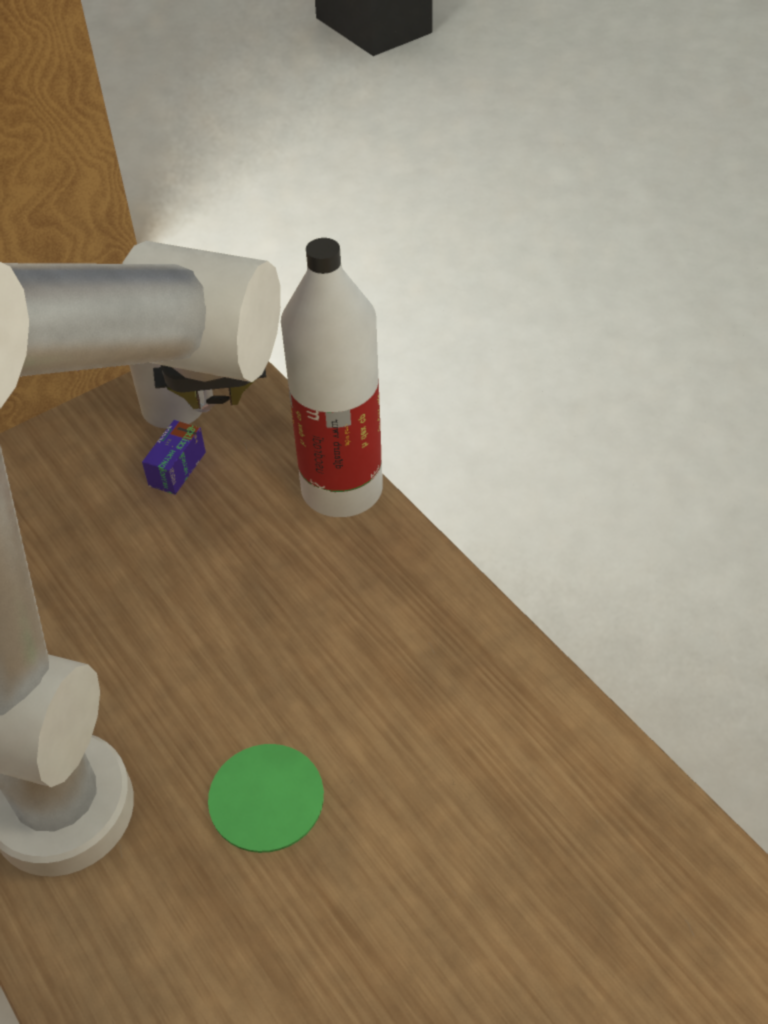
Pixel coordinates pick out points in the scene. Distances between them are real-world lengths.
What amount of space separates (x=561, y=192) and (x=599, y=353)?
554 mm

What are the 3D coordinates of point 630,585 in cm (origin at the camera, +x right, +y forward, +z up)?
(41.4, 191.0, -12.3)

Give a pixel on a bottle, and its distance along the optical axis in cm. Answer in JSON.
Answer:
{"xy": [333, 386], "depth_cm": 105.0}

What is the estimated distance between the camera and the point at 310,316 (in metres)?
1.007

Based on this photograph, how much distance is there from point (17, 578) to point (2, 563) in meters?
0.022

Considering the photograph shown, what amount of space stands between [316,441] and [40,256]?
2.023ft

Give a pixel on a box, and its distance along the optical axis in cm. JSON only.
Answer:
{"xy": [174, 457], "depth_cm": 120.0}

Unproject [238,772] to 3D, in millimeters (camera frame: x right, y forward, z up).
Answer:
(-128, 1002, -230)

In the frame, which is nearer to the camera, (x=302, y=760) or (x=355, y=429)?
(x=302, y=760)

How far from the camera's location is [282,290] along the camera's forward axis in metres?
2.433

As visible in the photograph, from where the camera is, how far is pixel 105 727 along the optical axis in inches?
40.91

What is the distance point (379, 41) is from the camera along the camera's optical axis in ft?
9.965

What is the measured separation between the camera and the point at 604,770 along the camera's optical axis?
3.279 feet

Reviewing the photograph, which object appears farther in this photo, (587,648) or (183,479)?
(587,648)

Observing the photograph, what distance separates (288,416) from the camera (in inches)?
50.86

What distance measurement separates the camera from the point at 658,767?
100.0cm

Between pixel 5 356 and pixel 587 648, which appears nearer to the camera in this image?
pixel 5 356

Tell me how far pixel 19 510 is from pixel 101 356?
511 millimetres

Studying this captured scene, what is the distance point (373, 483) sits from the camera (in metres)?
1.179
